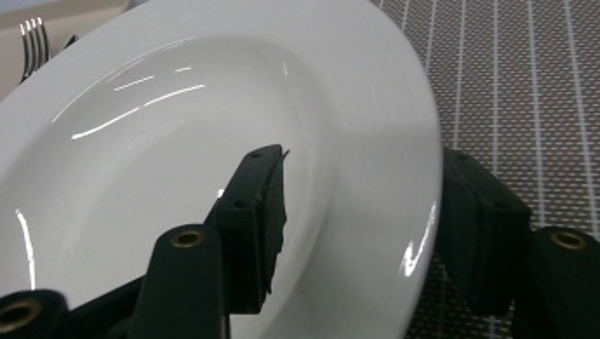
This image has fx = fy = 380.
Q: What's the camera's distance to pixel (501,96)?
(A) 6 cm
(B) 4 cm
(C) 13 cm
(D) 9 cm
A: C
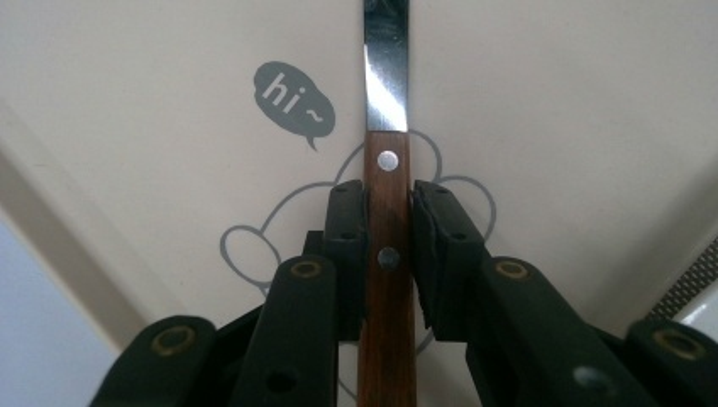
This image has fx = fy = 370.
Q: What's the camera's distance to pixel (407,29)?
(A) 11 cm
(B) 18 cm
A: A
